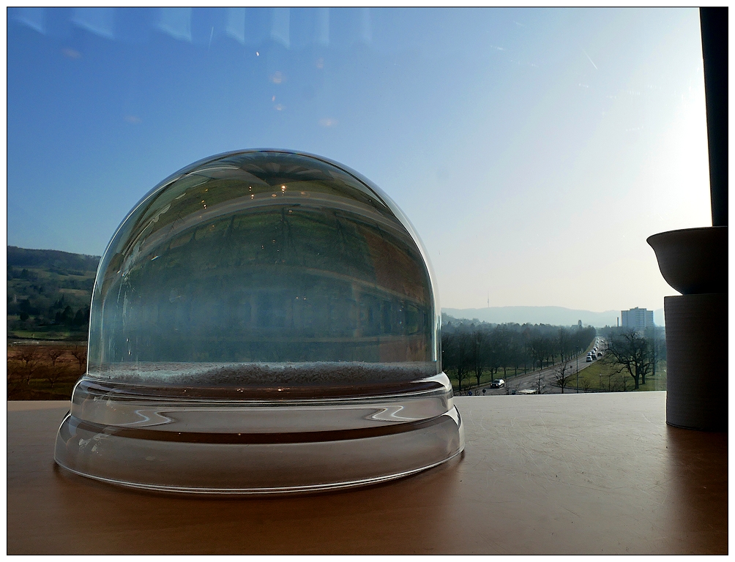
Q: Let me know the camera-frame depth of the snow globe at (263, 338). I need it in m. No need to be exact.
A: 0.19
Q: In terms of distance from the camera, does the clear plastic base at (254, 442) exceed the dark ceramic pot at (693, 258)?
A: Nope
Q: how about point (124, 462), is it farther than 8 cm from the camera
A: Yep
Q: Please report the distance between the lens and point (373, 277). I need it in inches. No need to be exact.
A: 8
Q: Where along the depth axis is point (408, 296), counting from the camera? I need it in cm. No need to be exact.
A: 21
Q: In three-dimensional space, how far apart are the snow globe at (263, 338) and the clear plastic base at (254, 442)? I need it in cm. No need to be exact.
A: 3
